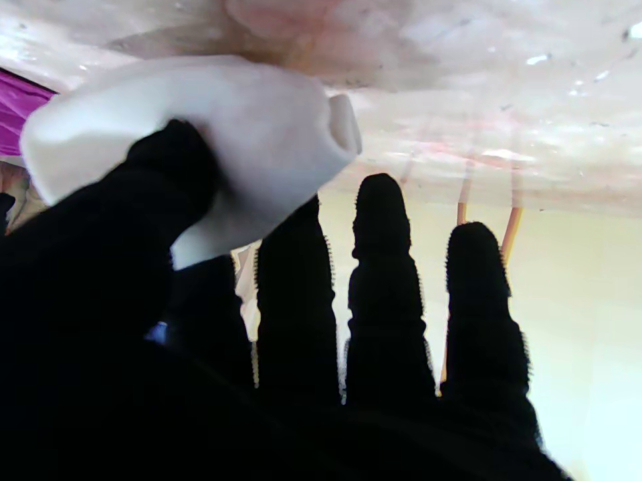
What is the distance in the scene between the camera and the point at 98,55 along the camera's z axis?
14.4 centimetres

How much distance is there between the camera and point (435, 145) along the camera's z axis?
0.21 m

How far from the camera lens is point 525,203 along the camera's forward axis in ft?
1.28

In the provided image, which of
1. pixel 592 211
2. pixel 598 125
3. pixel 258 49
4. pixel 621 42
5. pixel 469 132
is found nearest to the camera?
pixel 621 42

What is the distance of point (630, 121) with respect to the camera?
0.467 ft

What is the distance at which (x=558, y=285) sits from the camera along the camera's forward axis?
438mm

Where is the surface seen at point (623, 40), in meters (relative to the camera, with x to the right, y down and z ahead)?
(0.074, -0.049, 0.093)

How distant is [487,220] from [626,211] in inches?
5.69

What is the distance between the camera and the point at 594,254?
1.363ft

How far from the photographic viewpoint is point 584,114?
0.14 metres

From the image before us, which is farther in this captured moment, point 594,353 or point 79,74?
point 594,353

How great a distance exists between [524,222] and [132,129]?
0.46m

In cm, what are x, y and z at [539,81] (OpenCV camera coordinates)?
(6.9, -5.1, 12.0)

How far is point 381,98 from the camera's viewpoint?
0.494 feet

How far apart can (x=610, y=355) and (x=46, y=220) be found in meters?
0.52

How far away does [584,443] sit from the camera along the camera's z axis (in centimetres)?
43.1

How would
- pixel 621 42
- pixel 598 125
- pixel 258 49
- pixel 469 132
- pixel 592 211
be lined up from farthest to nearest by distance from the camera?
pixel 592 211, pixel 469 132, pixel 598 125, pixel 258 49, pixel 621 42

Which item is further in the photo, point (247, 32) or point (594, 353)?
point (594, 353)

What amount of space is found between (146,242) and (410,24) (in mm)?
87

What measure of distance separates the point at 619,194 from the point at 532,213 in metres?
0.18

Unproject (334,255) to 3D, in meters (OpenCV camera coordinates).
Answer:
(0.022, 0.024, 0.608)

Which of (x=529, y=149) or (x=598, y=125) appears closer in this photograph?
(x=598, y=125)

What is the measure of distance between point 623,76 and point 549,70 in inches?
0.80
